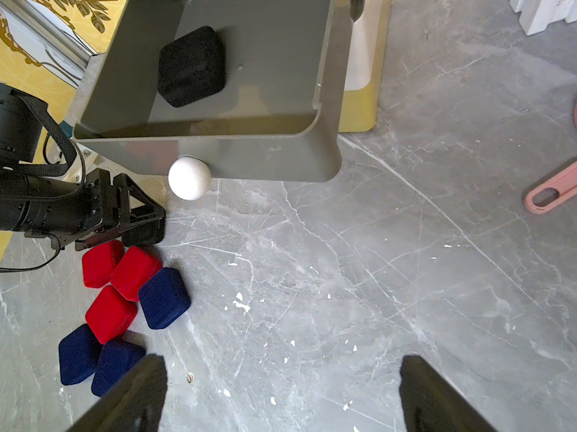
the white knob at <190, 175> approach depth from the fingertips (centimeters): 12.0
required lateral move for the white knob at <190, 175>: left
